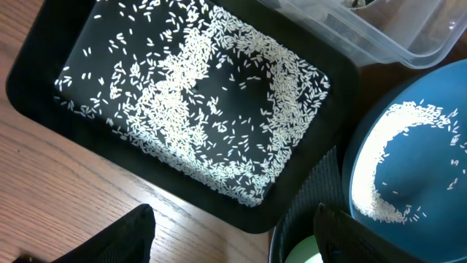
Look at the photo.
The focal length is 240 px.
Is the gap between the fingertips and the large blue bowl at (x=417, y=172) smaller than 10cm? True or false?
False
Sideways adjustment for the shallow black tray at (x=60, y=20)?
Left by 15.9cm
How far is the shallow black tray at (x=60, y=20) beyond where the jaws currently end, along the gripper axis?
16.5cm
Gripper-frame vertical error to the shallow black tray at (x=60, y=20)?
Up by 6.9cm
